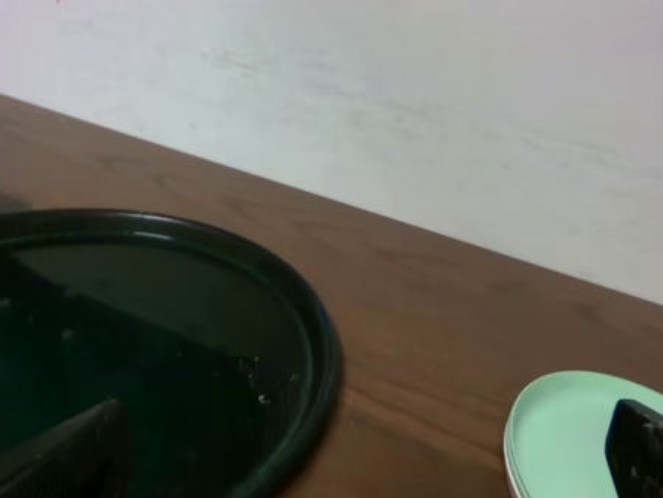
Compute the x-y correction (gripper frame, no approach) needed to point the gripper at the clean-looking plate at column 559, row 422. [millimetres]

141 millimetres to the right; 175 millimetres down

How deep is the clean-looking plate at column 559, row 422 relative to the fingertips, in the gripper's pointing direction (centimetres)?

19.7 centimetres

